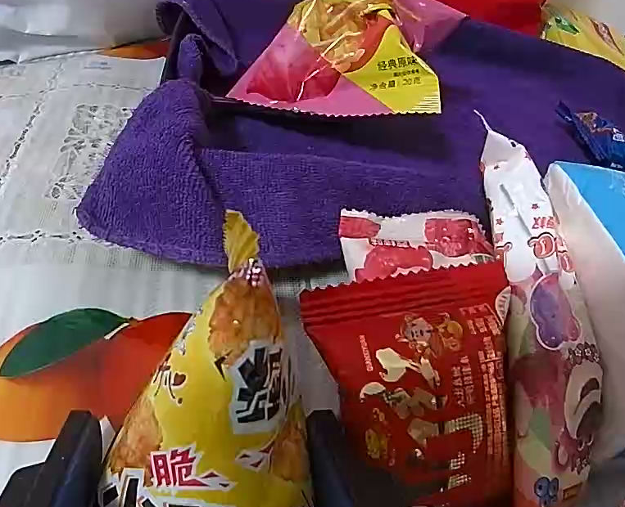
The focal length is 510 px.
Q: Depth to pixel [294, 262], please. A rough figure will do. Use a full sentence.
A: By my estimate, pixel [294, 262] is 0.15 m from the camera.
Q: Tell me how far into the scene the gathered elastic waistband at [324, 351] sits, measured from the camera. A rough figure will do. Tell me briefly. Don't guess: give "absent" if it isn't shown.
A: absent
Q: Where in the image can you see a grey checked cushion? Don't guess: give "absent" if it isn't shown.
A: absent
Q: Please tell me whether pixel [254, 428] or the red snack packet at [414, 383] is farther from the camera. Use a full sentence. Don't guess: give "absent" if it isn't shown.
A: Ranking pixel [254, 428] and the red snack packet at [414, 383] by depth, the farther comes out as the red snack packet at [414, 383].
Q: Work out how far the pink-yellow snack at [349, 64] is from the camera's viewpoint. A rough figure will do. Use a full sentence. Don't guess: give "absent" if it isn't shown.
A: The pink-yellow snack at [349, 64] is at a depth of 0.20 m.
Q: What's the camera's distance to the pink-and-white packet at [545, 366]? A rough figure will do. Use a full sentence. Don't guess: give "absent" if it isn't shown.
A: The z-distance from the camera to the pink-and-white packet at [545, 366] is 0.11 m.
